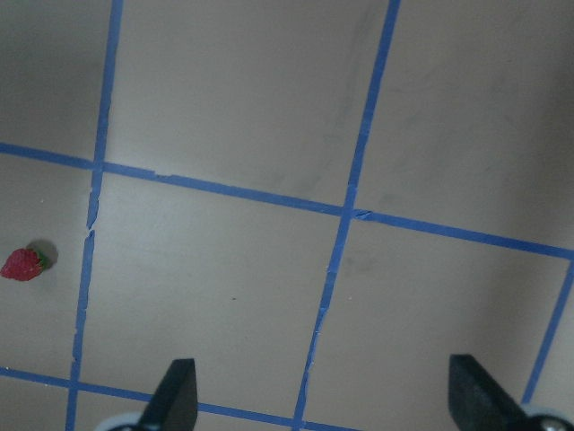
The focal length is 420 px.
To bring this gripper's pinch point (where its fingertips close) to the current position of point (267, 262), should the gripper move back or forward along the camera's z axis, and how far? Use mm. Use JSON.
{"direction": "forward", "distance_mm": 255}

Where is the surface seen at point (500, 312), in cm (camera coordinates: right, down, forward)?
(21.6, 9.7, 42.4)

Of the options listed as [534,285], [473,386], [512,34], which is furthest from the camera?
[534,285]

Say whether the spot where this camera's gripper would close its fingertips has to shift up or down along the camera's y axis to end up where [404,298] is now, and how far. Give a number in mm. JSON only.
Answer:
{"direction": "down", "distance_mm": 25}

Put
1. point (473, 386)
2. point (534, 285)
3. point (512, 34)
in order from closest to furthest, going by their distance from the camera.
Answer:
point (473, 386), point (512, 34), point (534, 285)

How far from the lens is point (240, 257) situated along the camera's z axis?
0.414 m

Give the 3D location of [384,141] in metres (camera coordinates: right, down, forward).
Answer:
(0.090, -0.071, 0.391)

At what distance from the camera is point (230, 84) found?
0.382 metres

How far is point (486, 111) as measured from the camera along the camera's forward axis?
385mm

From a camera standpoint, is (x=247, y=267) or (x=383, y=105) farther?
(x=247, y=267)

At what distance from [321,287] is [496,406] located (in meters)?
0.309

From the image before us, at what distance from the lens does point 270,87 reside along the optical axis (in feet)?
1.255

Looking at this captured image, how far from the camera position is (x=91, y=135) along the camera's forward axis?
392 millimetres

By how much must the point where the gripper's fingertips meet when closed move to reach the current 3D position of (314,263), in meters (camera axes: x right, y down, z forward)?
(0.014, -0.011, 0.254)

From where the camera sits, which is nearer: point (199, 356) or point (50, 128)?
point (50, 128)

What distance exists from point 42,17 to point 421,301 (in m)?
0.446

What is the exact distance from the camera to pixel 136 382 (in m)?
0.442

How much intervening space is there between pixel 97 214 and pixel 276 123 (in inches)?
7.71

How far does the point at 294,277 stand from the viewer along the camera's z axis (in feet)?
1.371

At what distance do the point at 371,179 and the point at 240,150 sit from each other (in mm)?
127

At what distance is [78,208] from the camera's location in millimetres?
406

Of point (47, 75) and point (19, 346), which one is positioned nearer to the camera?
point (47, 75)

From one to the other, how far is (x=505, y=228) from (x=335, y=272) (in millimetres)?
171

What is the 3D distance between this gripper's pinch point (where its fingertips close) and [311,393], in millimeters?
311

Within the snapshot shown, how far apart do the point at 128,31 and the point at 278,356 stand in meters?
0.344

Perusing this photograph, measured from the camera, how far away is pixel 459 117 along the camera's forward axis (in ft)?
1.266

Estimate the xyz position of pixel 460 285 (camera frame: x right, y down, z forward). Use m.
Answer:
(0.173, 0.070, 0.419)
